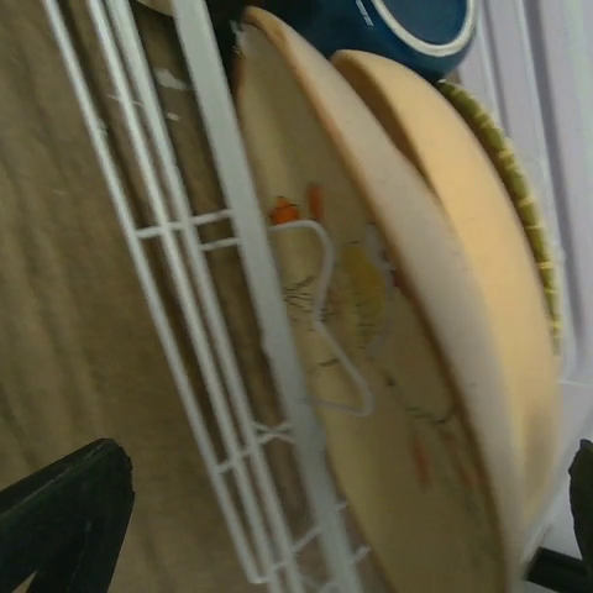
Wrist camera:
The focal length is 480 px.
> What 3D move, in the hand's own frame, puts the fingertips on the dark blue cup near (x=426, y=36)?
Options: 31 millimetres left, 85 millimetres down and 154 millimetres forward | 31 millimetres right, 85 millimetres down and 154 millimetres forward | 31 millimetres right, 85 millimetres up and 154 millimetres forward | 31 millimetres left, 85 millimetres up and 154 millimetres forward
31 millimetres right, 85 millimetres up and 154 millimetres forward
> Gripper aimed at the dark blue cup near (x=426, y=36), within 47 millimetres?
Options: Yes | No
No
